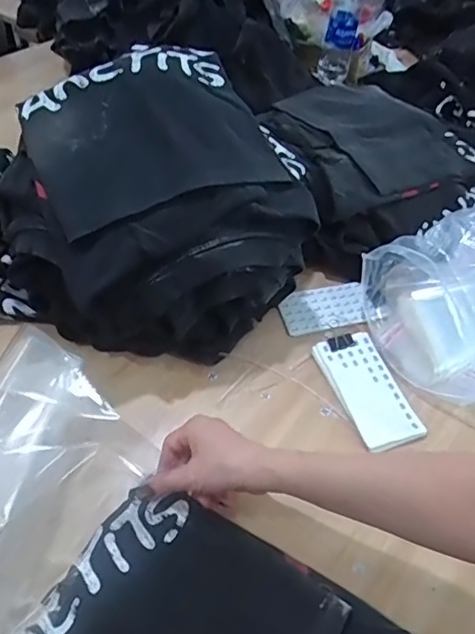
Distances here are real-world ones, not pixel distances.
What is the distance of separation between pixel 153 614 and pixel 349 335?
357 millimetres

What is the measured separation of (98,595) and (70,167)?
1.290 ft

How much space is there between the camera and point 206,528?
0.49 meters

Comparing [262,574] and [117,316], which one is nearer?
[262,574]

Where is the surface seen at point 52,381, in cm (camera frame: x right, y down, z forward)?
(-16.1, 5.5, 47.6)

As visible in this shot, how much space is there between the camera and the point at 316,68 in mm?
1113

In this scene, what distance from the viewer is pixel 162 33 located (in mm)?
836

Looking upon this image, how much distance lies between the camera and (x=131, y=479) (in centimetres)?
50.7

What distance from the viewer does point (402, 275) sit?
666 millimetres

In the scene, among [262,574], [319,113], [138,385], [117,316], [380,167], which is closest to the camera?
[262,574]

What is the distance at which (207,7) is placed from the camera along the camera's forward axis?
840mm

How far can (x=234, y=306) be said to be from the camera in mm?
600

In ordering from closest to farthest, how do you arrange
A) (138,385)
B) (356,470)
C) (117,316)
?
1. (356,470)
2. (117,316)
3. (138,385)

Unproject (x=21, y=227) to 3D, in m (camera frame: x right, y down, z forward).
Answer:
(-0.223, -0.093, 0.557)

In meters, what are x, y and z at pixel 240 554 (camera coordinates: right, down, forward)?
(0.003, 0.209, 0.483)

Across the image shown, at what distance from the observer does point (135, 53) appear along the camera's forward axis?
61.6 cm

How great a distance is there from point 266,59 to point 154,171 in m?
0.49

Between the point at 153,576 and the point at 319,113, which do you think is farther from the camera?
the point at 319,113

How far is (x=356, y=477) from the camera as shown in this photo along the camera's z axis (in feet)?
1.38

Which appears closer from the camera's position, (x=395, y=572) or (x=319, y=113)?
(x=395, y=572)

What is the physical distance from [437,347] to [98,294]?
14.96 inches

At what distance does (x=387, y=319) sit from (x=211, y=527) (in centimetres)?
33.8

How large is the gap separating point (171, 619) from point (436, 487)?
23.8cm
